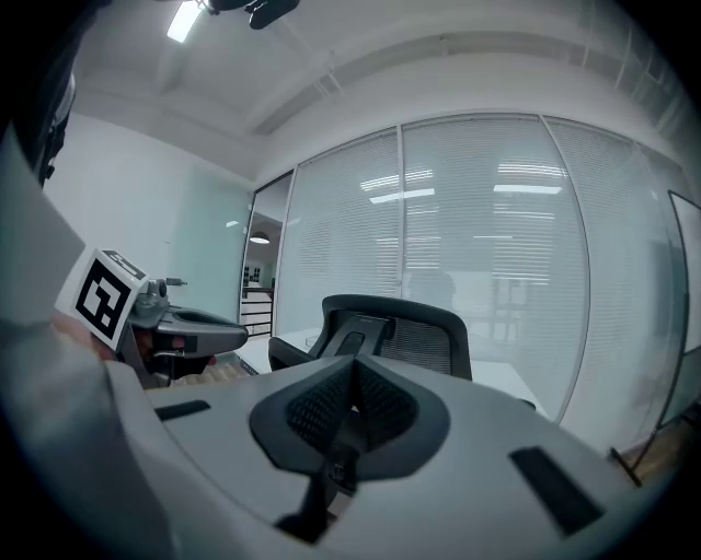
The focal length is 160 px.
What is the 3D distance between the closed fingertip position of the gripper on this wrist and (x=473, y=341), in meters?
0.854

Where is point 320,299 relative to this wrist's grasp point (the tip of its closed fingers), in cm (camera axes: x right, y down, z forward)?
(-23.8, 11.0, 105.9)

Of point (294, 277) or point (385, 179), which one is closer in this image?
point (385, 179)

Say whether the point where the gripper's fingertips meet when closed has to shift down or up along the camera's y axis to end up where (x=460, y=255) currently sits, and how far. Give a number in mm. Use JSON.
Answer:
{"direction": "up", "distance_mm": 159}

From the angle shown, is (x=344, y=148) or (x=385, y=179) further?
(x=344, y=148)

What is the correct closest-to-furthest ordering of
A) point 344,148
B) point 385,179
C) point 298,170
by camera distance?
point 385,179, point 344,148, point 298,170

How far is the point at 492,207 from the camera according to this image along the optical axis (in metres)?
0.661

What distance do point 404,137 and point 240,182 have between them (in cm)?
201.7

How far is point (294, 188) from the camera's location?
1.464 metres

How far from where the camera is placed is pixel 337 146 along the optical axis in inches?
47.00

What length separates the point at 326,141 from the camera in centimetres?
127.9

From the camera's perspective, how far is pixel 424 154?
857mm

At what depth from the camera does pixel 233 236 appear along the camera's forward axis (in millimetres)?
1756

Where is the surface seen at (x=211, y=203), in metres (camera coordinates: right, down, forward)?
(-1.646, -0.840, 1.468)

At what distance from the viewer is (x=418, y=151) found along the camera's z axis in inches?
34.45

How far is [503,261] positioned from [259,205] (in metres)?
2.466

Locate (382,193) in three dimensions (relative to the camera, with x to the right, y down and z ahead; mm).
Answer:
(181, -536, 985)

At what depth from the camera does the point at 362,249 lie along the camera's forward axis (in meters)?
1.029

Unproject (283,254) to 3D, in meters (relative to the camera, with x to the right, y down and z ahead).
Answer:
(-0.651, -0.203, 1.431)

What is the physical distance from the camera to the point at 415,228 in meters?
0.868

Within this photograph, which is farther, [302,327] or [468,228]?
[302,327]

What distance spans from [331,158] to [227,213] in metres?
1.424

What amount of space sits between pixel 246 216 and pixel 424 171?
210.0 cm

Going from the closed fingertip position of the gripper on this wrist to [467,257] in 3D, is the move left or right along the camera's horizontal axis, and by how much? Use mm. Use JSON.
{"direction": "right", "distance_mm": 563}

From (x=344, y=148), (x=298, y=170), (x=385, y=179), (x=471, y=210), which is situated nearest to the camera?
(x=471, y=210)

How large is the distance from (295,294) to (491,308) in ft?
4.300

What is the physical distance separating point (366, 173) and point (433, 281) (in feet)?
2.838
